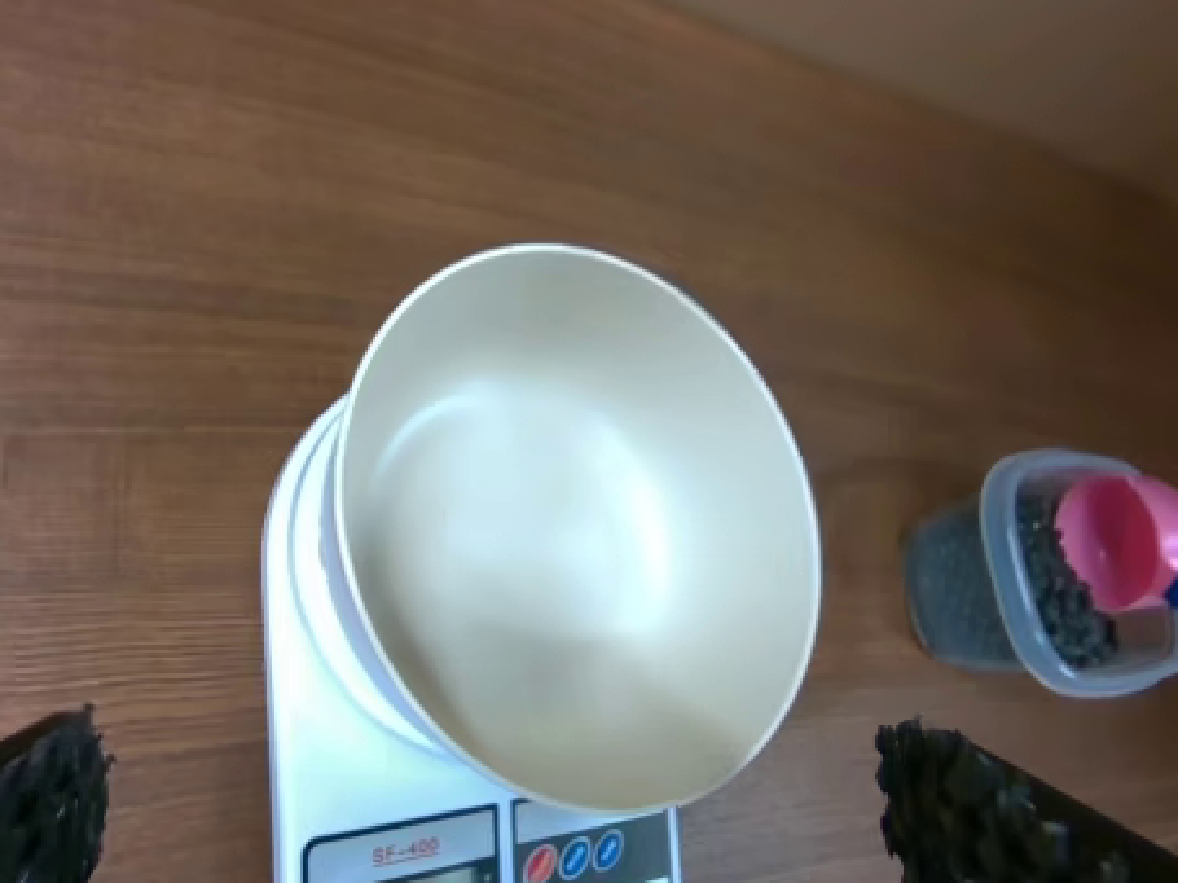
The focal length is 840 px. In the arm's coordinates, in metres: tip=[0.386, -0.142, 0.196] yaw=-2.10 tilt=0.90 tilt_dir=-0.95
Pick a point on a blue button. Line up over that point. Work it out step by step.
Blue button: at (578, 850)
Going straight down, the gripper lands at: (214, 760)
Gap right in the image: about 0.127 m
Gap up in the image: about -0.030 m
Image right, in the arm's axes = (cos(yaw), sin(yaw)) = (cos(-2.10), sin(-2.10)) = (-0.505, -0.863)
Image up, in the arm's axes = (-sin(yaw), cos(yaw)) = (0.863, -0.505)
Move = gap right * image right + gap up * image up = 0.127 * (-0.505, -0.863) + (-0.030) * (0.863, -0.505) = (-0.090, -0.094) m
New position = tip + move = (0.386, -0.142) + (-0.090, -0.094) = (0.296, -0.236) m
Distance to move = sqrt((-0.090)^2 + (-0.094)^2) = 0.130 m
Lined up before moving (within 0.02 m)? 0.130 >= 0.02, so no
